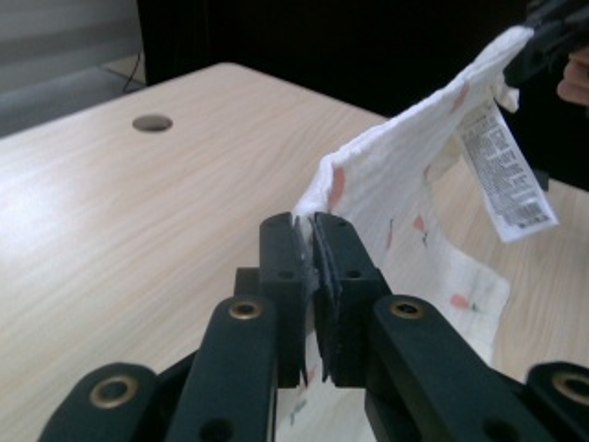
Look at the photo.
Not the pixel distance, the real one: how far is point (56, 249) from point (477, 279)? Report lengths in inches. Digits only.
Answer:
14
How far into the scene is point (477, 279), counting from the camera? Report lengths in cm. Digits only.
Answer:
36
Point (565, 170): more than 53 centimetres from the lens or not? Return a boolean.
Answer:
True
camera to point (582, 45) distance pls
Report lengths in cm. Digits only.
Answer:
25
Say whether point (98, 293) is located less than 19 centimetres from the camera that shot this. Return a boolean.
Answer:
False
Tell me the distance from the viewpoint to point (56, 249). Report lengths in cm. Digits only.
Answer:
31
